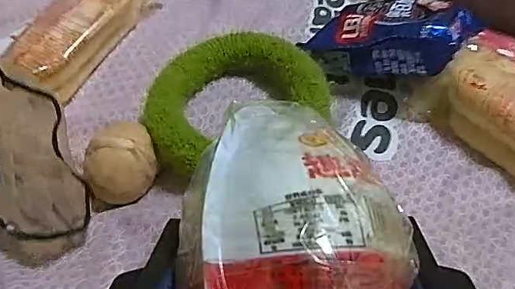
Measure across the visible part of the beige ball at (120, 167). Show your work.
True span ≈ 3.0 cm
Edges: (108, 125), (131, 202)
Span in the image = √((131 - 108)² + (202 - 125)²) = 80 px
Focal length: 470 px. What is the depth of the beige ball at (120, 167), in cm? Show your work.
Distance = focal length × true span / span in the image = 470 × 3.0 / 80 = 17.6 cm
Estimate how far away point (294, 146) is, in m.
0.09
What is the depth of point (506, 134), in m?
0.17
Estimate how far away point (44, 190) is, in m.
0.14
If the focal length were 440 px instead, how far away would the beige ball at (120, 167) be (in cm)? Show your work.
Distance = focal length × true span / span in the image = 440 × 3.0 / 80 = 16.5 cm
